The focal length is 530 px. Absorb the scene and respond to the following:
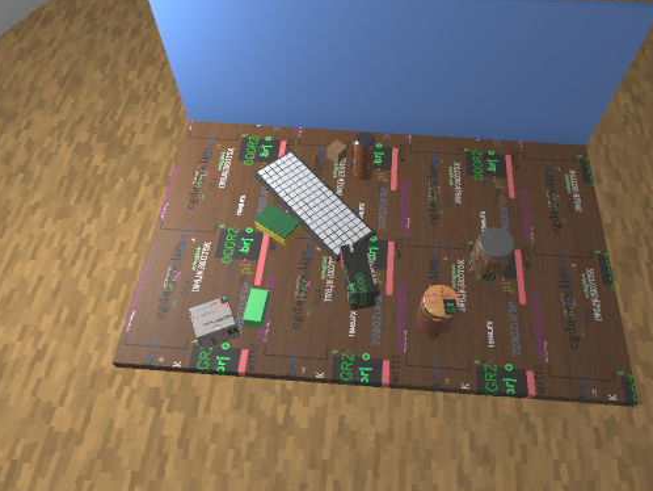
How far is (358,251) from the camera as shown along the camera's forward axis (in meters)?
1.23

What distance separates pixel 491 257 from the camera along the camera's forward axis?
1.18 meters

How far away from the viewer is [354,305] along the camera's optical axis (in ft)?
3.98

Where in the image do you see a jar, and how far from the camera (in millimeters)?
(438, 310), 1111 millimeters

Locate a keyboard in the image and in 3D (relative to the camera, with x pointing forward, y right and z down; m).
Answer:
(314, 204), at (1.384, -0.032, -0.107)

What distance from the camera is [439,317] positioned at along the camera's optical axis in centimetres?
110.6

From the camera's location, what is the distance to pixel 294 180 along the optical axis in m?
1.43

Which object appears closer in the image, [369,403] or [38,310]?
[369,403]

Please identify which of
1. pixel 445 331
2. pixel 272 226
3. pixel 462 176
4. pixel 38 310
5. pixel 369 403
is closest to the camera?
pixel 445 331

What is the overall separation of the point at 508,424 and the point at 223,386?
0.95 meters

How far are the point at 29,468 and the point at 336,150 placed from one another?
1355 mm

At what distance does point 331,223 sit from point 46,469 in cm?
119.2

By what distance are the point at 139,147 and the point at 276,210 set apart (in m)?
1.28

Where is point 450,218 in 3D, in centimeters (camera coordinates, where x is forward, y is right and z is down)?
(136.9, 32.2, -7.0)

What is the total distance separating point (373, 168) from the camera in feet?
4.71

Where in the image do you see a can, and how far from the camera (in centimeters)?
[363, 155], 136.1 centimeters

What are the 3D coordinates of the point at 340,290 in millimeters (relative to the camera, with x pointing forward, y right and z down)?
(1262, 33, 108)

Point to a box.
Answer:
(358, 276)

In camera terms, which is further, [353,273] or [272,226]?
[272,226]

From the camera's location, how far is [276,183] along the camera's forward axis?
4.674ft

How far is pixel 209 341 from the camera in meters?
1.17
